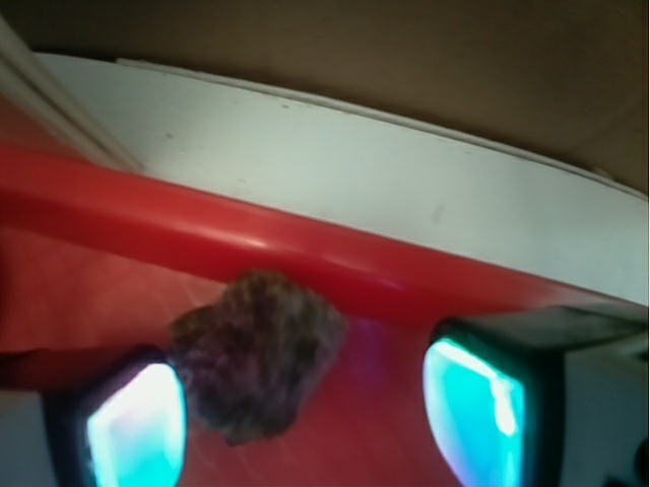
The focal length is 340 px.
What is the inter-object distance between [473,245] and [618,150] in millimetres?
52

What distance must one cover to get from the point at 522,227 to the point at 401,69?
61 millimetres

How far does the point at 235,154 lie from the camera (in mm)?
101

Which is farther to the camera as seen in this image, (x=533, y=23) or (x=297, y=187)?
(x=297, y=187)

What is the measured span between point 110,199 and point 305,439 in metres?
0.08

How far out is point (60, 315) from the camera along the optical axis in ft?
0.29

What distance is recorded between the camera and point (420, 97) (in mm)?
93

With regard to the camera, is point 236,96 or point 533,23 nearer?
point 533,23

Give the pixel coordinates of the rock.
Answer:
[259,350]

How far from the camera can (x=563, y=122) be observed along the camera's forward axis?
88 millimetres

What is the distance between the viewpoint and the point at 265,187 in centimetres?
10.0

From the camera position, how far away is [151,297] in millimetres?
91

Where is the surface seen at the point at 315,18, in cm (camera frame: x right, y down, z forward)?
(0.2, -5.4, 7.6)

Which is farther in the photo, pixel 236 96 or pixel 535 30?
pixel 236 96

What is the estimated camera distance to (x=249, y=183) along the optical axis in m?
0.10

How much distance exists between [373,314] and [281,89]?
73 millimetres

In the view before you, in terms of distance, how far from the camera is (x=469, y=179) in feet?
0.34

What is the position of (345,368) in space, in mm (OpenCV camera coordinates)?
(10, 33, 91)
